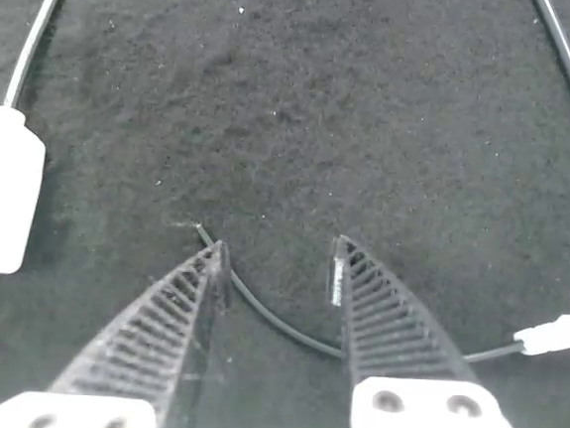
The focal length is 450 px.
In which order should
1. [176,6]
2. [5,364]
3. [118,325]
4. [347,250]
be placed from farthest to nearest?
[176,6] → [5,364] → [347,250] → [118,325]

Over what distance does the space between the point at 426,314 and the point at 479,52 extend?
0.13 metres

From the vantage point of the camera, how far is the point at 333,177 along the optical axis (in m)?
0.17

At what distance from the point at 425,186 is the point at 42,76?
0.500 feet

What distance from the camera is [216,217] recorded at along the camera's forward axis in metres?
0.16

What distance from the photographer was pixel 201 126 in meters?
0.17

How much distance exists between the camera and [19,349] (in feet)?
0.50

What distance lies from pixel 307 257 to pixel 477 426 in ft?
0.31

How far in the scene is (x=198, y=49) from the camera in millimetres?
176

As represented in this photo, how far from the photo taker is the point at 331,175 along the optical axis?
0.559ft

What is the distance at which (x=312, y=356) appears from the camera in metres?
0.16

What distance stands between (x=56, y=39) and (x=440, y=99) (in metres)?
0.15

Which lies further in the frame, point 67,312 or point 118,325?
point 67,312

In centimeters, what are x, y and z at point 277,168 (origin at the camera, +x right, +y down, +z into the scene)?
(-0.3, -1.7, 16.9)

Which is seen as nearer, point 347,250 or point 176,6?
point 347,250

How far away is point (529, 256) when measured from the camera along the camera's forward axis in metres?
0.17

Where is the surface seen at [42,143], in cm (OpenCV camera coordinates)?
(-9.0, -2.6, 16.4)

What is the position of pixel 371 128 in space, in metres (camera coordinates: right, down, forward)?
(0.034, -0.033, 0.175)

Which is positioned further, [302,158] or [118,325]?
[302,158]

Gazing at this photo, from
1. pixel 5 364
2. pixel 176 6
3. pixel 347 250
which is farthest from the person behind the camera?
pixel 176 6

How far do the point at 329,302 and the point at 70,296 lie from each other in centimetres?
9.0

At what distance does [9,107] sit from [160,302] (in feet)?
0.37

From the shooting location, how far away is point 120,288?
15.8 centimetres
